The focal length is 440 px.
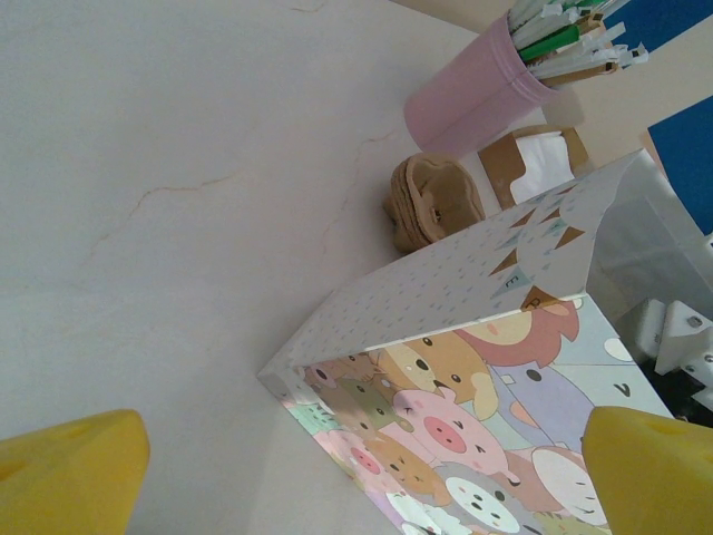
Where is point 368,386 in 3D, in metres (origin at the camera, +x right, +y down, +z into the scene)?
(0.006, 0.066, 0.243)

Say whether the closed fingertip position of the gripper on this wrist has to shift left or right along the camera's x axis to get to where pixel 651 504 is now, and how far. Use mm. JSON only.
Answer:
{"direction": "right", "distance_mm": 49}

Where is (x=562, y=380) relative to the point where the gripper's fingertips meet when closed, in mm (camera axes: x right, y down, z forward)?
(73, 6, 64)

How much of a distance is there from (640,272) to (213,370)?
28.1 cm

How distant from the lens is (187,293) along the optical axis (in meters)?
0.327

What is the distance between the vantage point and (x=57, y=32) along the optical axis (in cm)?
32.9

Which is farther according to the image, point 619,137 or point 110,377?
point 619,137

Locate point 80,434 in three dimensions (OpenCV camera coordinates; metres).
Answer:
(-0.050, 0.031, 0.079)

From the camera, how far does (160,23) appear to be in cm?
38.4

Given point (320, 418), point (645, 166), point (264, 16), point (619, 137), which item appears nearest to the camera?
point (645, 166)

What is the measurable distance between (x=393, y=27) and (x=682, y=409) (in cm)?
56.9

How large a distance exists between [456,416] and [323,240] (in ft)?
0.792

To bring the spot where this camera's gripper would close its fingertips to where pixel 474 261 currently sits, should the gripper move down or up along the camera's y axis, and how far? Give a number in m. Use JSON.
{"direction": "up", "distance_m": 0.038}

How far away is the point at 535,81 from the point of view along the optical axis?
1.418 feet

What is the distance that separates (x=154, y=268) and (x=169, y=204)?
0.177 ft

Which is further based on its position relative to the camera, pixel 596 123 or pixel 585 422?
pixel 596 123

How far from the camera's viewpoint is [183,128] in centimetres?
36.6

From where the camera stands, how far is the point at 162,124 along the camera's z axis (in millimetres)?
356

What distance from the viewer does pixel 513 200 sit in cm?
59.4

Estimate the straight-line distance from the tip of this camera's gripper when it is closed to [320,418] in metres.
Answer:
0.235

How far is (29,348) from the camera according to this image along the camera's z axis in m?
0.262

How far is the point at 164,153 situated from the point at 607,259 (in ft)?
1.062

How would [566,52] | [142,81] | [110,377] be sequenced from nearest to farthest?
[110,377], [142,81], [566,52]

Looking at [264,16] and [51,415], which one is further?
[264,16]

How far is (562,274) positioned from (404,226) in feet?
0.913

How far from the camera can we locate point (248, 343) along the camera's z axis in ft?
1.122

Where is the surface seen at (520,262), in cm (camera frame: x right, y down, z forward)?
(6.7, -0.2, 18.0)
